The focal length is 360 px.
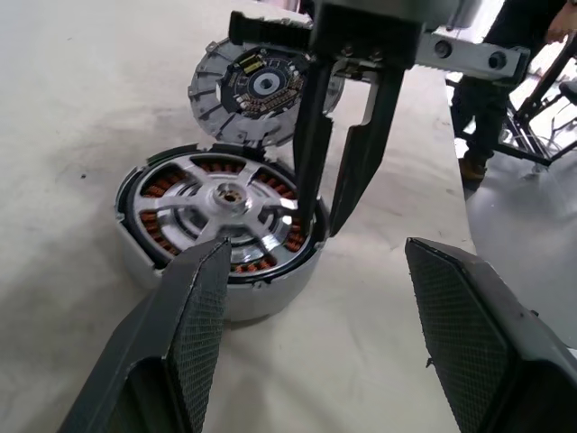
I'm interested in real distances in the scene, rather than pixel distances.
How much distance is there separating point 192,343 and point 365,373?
0.092 m

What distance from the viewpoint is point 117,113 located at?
0.220 m

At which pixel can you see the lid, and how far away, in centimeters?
(257, 89), 18.0 centimeters

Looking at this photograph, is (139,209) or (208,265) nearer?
(208,265)

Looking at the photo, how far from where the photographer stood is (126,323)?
6.5 cm

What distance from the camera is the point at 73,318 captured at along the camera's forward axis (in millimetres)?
128

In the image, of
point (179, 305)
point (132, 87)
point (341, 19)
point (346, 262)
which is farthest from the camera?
point (132, 87)

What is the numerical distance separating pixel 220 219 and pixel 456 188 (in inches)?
7.16

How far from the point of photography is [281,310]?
15.1 centimetres

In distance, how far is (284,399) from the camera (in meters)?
0.124

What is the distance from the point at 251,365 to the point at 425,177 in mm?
184

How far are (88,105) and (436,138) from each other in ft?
0.869

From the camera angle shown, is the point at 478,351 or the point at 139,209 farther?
the point at 139,209

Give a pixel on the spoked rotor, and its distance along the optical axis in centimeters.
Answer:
(221, 202), 14.6 centimeters

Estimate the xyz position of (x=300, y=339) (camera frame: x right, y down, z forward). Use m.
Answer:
(0.005, 0.049, 0.143)

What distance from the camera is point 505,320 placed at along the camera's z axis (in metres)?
0.062

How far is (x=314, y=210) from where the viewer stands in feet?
0.544

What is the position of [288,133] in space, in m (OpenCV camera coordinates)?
(0.000, -0.044, 0.187)

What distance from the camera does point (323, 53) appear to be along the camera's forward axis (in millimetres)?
125

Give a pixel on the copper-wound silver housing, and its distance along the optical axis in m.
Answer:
[263, 300], 0.138 m
